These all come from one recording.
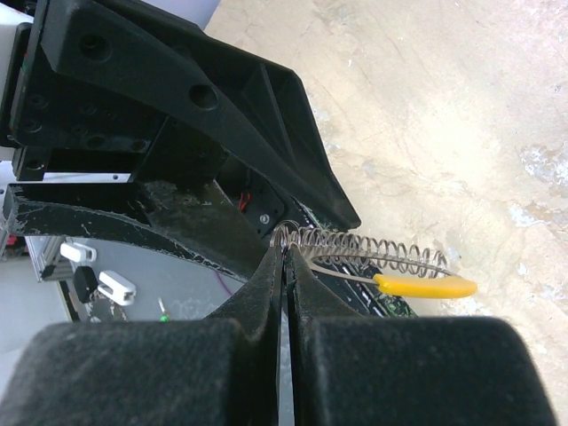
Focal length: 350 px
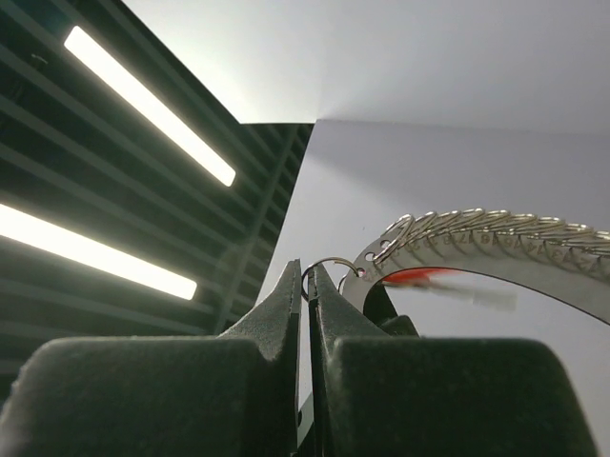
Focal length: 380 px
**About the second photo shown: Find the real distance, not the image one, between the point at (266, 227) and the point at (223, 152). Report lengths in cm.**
71.9

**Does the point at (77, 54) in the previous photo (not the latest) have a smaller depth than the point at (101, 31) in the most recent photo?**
Yes.

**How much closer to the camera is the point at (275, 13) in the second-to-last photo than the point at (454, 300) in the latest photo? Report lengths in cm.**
24.9

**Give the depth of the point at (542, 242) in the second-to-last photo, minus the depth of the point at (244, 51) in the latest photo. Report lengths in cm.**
-50.6

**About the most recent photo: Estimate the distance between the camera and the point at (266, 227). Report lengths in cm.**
276.6

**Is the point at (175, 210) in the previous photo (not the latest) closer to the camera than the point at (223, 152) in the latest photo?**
Yes.

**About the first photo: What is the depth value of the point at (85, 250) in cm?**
76.9

